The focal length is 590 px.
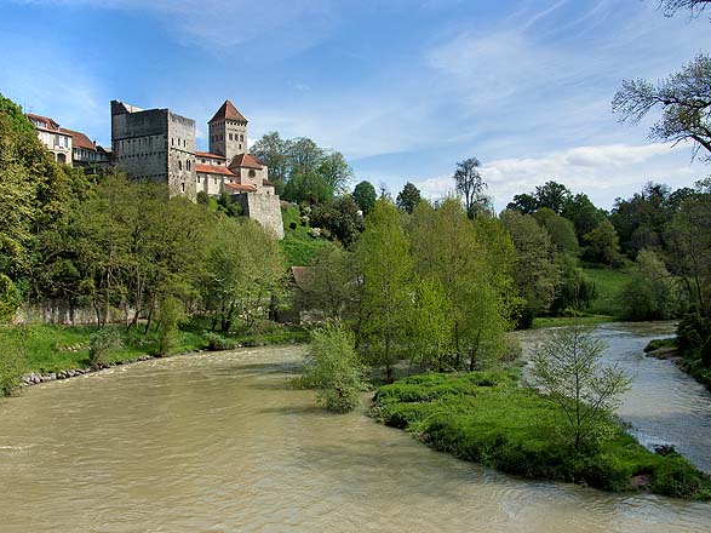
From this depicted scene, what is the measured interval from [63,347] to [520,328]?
37725 mm

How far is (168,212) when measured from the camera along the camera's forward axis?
45.3m

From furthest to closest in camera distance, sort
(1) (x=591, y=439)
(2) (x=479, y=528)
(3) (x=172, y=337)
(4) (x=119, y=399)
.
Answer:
1. (3) (x=172, y=337)
2. (4) (x=119, y=399)
3. (1) (x=591, y=439)
4. (2) (x=479, y=528)

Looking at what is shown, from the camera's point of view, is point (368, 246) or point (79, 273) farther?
point (79, 273)

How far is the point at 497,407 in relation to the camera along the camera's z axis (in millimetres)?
19514

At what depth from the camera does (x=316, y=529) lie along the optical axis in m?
11.3

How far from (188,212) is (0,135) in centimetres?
1522

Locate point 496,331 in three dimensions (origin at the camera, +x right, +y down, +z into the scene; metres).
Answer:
(6.58, 3.03, 27.52)

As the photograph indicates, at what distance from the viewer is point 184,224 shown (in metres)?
46.0

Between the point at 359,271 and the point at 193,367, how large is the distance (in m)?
11.2

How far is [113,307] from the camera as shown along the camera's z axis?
43.4 m

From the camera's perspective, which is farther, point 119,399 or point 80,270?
point 80,270

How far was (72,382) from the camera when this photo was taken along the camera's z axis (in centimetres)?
2880

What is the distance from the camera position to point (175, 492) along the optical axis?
13456 millimetres

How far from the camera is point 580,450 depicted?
13961 mm

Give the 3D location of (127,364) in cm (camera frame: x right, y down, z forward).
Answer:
(-1370, 587, 3533)

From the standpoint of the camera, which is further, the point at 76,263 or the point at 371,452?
the point at 76,263

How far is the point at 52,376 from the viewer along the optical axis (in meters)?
29.6

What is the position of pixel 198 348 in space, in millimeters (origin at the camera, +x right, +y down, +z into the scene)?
(-11314, 5878, 42216)

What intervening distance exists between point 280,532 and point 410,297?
16.4m

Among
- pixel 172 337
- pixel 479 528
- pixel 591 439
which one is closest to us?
pixel 479 528

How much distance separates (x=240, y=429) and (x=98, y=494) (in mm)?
6181

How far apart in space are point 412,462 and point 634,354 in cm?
2511
